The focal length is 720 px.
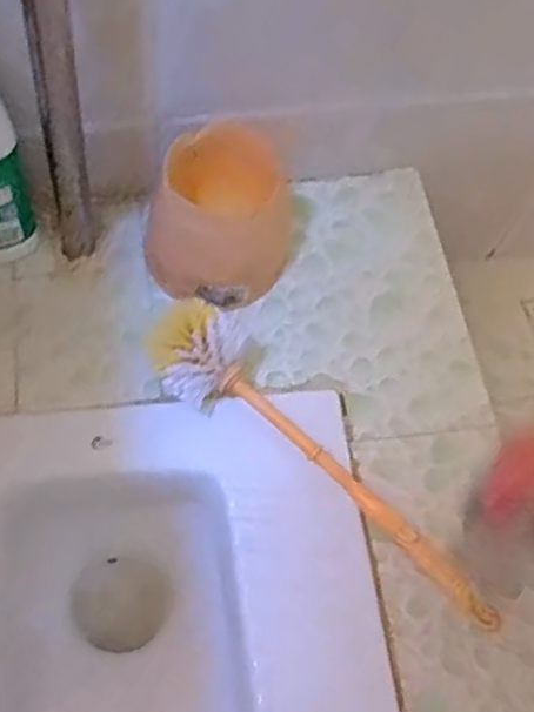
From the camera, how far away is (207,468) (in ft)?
1.992

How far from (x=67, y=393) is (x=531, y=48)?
50.1 centimetres

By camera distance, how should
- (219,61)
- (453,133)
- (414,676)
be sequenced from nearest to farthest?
(414,676), (219,61), (453,133)

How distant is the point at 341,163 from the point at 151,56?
23.6 centimetres

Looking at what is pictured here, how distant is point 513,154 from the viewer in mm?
870

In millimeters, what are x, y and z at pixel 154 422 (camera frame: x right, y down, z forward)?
(-98, 58, 617)

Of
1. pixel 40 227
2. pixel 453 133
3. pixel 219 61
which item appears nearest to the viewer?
pixel 219 61

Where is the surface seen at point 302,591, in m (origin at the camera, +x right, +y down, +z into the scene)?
(0.029, 0.191, 0.566)

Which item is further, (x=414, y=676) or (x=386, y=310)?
(x=386, y=310)

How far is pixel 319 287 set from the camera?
0.702 meters

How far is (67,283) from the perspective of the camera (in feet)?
2.193

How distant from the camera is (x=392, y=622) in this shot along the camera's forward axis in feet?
1.840

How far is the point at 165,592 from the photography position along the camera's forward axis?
2.405 ft

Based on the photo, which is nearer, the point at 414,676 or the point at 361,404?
the point at 414,676

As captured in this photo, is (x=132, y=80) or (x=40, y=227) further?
(x=40, y=227)

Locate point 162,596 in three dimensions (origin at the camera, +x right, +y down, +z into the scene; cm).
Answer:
(-11.0, 25.5, 73.2)

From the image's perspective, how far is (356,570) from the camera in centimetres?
57.5

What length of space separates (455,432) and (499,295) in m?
0.367

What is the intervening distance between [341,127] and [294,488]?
0.343m

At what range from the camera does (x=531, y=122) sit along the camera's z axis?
79.6cm

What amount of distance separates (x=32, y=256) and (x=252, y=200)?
21.4cm

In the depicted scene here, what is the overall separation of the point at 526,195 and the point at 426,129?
28.4 centimetres

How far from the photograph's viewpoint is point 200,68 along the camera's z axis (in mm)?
606
